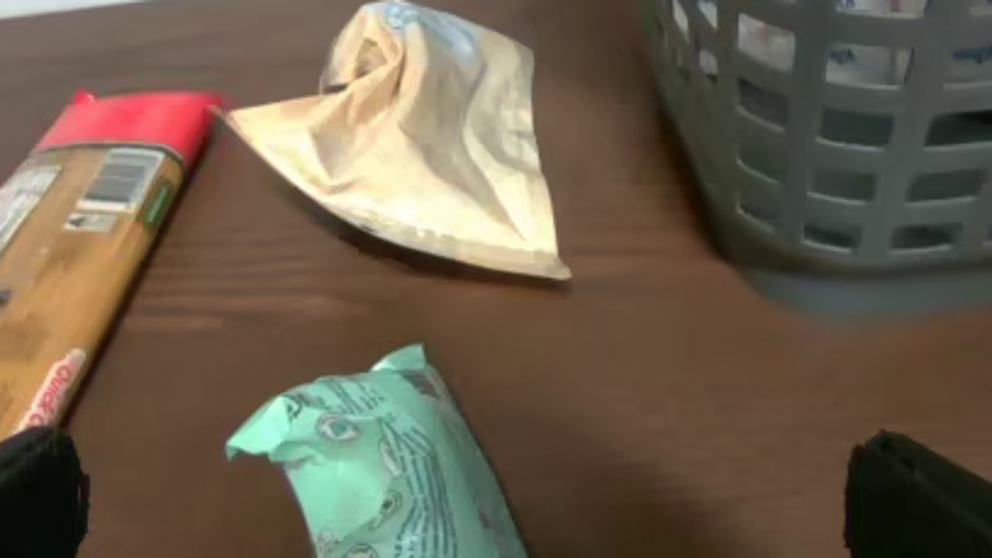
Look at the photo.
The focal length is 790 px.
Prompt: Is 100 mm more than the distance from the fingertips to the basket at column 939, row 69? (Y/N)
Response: N

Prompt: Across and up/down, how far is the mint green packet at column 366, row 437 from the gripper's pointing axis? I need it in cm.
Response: Go 3 cm to the left and 9 cm down.

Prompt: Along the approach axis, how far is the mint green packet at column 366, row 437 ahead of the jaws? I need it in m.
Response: 0.11 m in the pointing direction.

